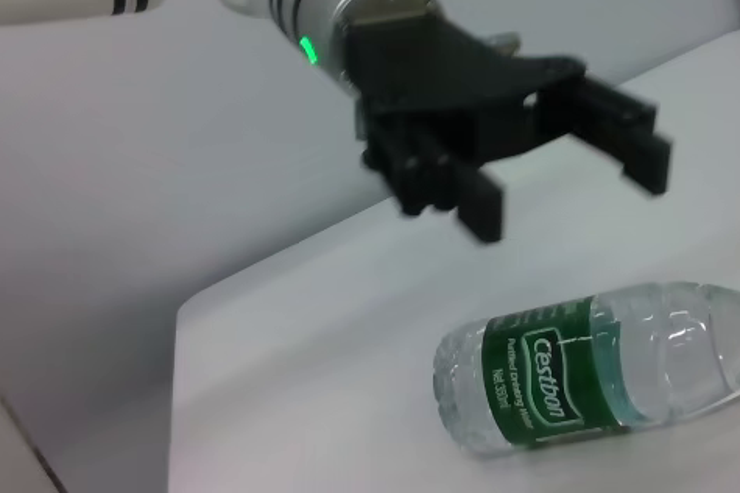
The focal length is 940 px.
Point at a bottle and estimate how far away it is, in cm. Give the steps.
Pixel: (627, 361)
Edge pixels: (616, 288), (644, 428)
Apparent span = √((644 - 616)² + (428 - 288)²) = 143 px
Real span ≈ 6.2 cm
Depth = focal length × real span / apparent span = 940 × 6.2 / 143 = 40.8 cm
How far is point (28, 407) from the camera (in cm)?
83.2
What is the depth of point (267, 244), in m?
0.881
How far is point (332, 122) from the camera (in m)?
0.880
